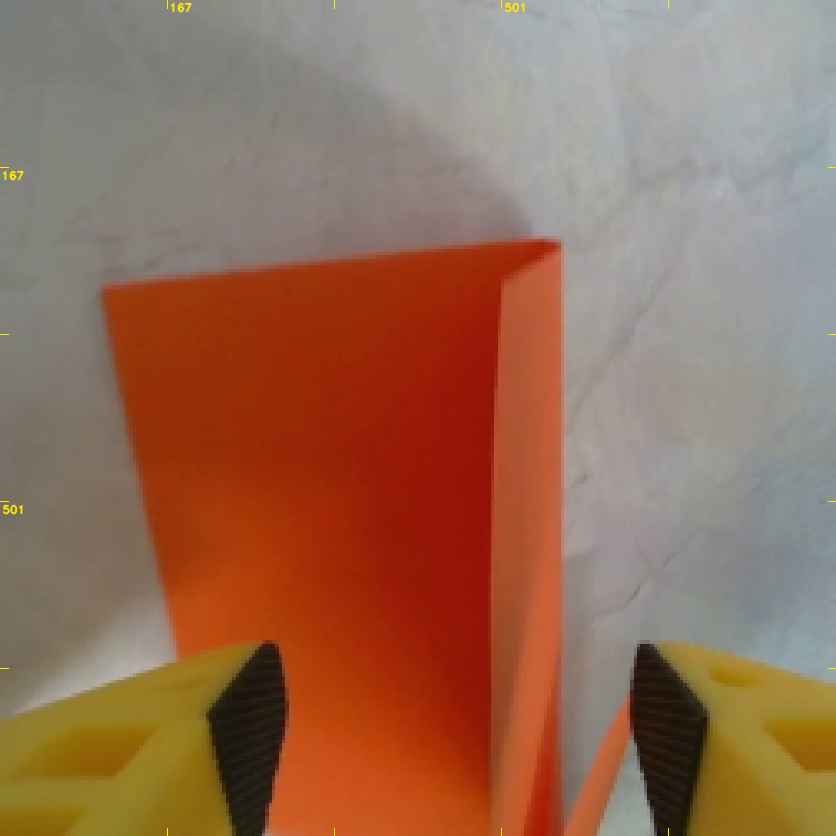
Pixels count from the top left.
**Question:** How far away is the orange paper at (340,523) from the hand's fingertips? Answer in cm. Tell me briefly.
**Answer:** roughly 3.6 centimeters

